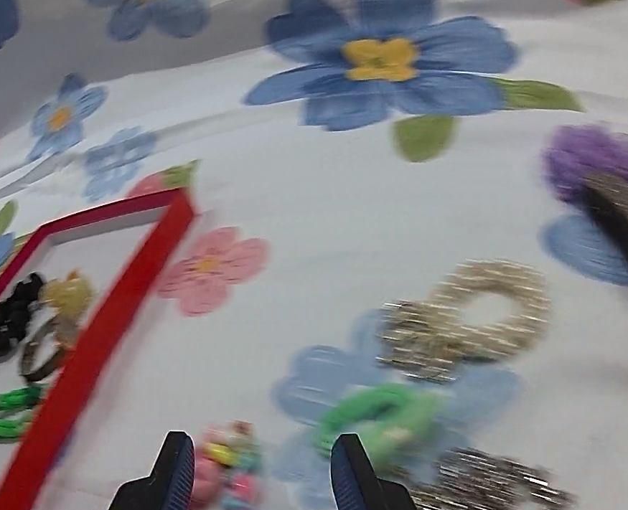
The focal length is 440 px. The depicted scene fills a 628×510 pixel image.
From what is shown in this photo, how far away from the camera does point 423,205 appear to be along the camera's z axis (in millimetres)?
278

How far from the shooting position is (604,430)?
0.15 meters

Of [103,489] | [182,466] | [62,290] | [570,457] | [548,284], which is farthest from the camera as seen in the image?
[62,290]

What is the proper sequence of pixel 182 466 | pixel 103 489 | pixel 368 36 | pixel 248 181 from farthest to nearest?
pixel 368 36, pixel 248 181, pixel 103 489, pixel 182 466

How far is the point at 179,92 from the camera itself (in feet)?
1.61

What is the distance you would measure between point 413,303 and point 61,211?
42.2 centimetres

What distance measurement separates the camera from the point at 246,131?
407 mm

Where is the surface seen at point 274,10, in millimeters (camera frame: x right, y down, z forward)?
(-36, -291, 463)

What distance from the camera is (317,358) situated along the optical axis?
0.710 feet

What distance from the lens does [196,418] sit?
206 millimetres

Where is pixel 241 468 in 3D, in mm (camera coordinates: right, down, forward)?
(-30, 91, 172)

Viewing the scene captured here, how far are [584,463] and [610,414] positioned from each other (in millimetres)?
26

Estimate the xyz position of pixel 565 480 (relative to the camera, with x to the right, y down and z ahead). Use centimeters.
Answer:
(10.4, 8.2, 13.8)

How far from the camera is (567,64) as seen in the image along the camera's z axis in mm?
368

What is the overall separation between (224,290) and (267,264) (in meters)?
0.03

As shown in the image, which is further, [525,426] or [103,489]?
[103,489]

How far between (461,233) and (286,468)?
0.540ft

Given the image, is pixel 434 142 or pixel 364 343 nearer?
pixel 364 343

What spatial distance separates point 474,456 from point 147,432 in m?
0.16

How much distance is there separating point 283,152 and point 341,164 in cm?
6.1

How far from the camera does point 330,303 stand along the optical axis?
0.788ft

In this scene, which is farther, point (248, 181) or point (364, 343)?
point (248, 181)

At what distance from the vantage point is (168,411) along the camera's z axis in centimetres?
21.2
